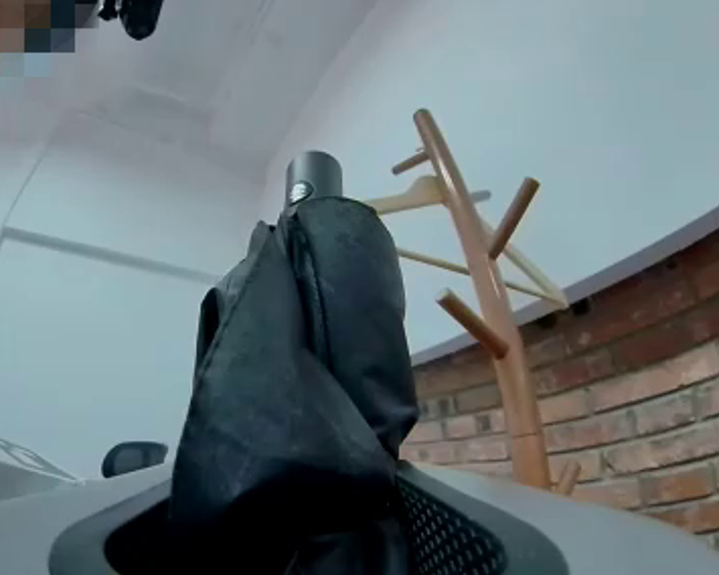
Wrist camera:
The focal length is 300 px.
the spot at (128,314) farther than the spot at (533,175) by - 0.66 metres
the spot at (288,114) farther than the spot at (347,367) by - 1.66 metres
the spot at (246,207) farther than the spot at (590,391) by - 1.39 metres
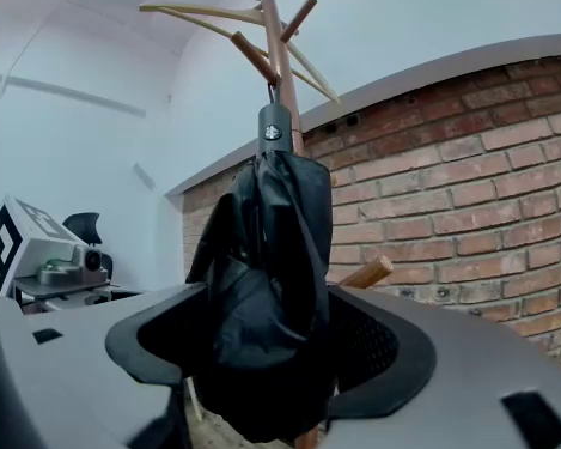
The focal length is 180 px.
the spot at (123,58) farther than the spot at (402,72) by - 0.55 metres
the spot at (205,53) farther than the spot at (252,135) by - 0.30 metres
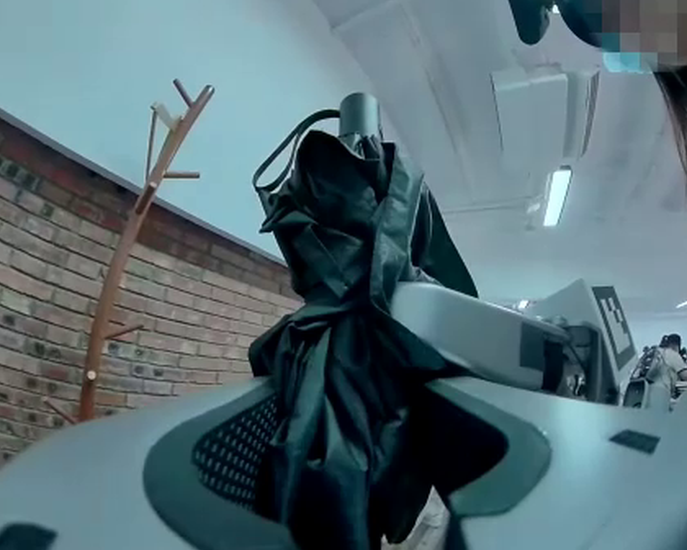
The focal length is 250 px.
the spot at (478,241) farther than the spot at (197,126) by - 2.68 metres
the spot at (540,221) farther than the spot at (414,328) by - 2.57 metres
